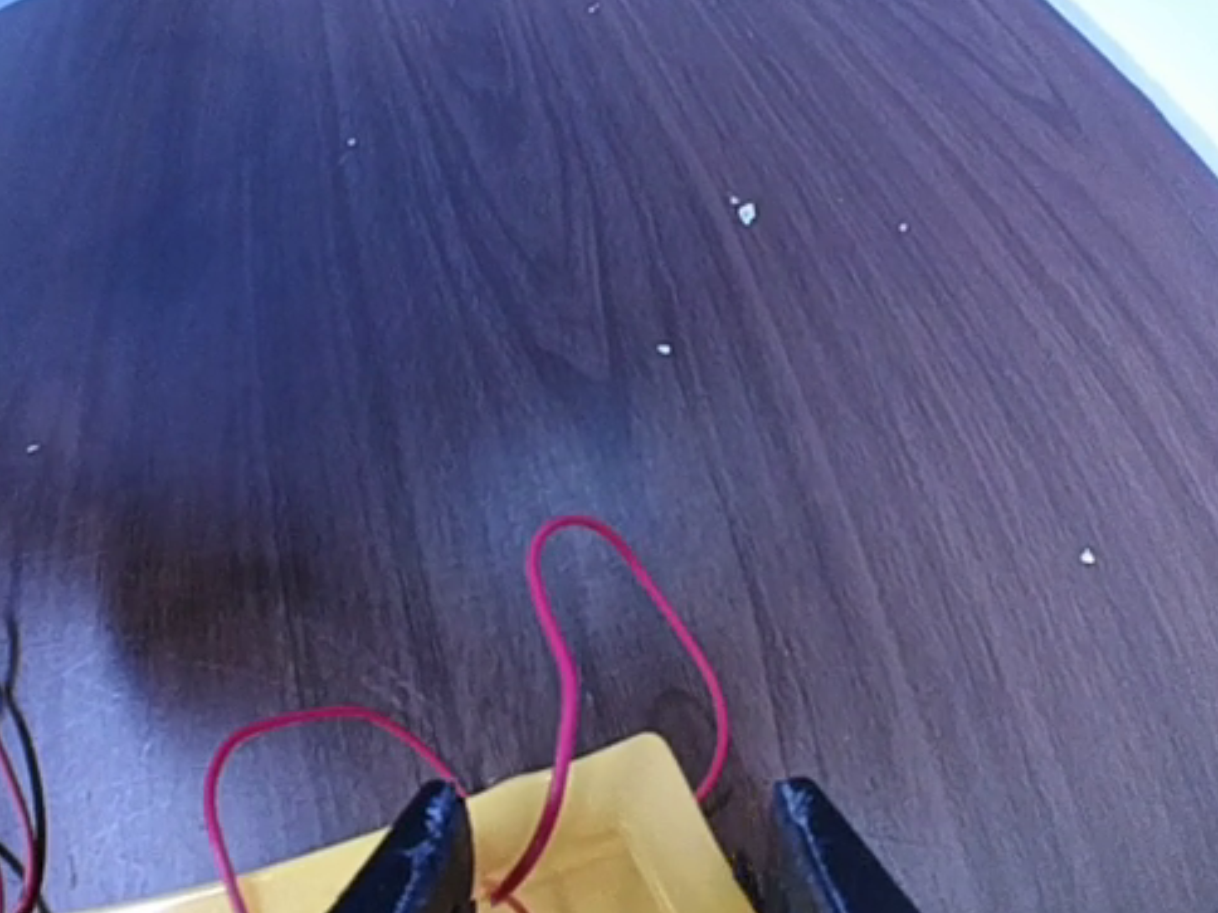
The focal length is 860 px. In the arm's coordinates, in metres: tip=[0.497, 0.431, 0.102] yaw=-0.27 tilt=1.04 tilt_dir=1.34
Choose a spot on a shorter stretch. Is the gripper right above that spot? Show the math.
Shorter stretch: pixel (564, 715)
Where the gripper would land: (619, 828)
Gap right in the picture ≈ -0.016 m
Gap up in the picture ≈ 0.033 m
Picture right, in the arm's axes = (cos(yaw), sin(yaw)) = (cos(-0.27), sin(-0.27)) = (0.964, -0.267)
Picture up, in the arm's axes = (-sin(yaw), cos(yaw)) = (0.267, 0.964)
Move = gap right × picture right + gap up × picture up = -0.016 × (0.964, -0.267) + 0.033 × (0.267, 0.964) = (-0.007, 0.036) m
New position = tip + move = (0.497, 0.431) + (-0.007, 0.036) = (0.490, 0.467) m
Length of the move = √((-0.007)² + 0.036²) = 0.037 m
Lined up (within 0.02 m)? 0.037 ≥ 0.02, so no
